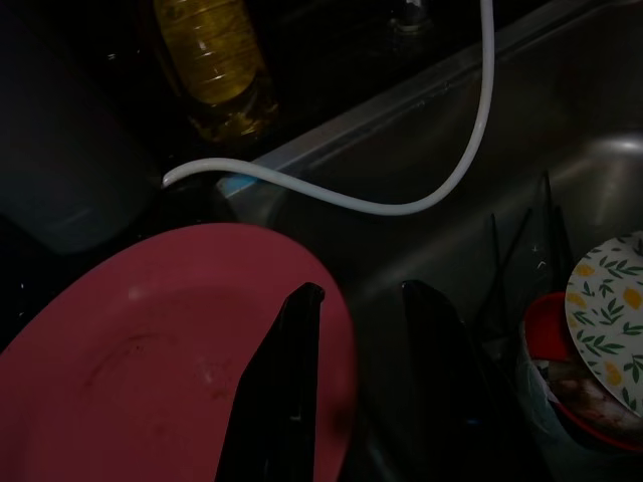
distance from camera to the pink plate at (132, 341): 24.0 centimetres.
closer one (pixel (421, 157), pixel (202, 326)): Pixel (202, 326).
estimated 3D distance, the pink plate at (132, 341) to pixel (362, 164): 25.3 centimetres.
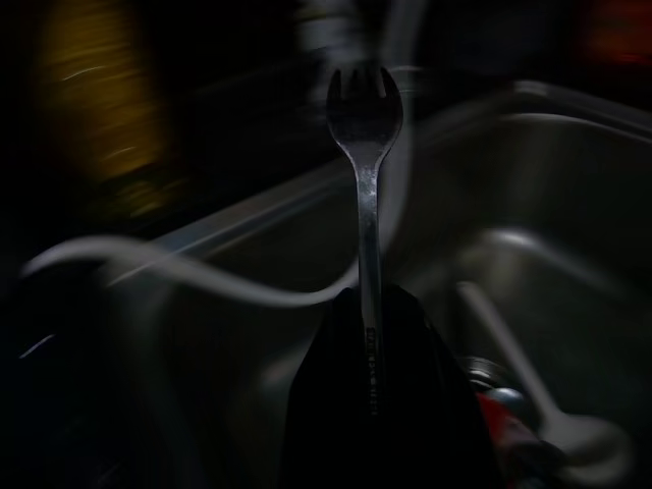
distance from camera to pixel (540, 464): 34.6 centimetres.
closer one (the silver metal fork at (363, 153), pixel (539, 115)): The silver metal fork at (363, 153).
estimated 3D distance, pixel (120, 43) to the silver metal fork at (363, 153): 26.5 centimetres.
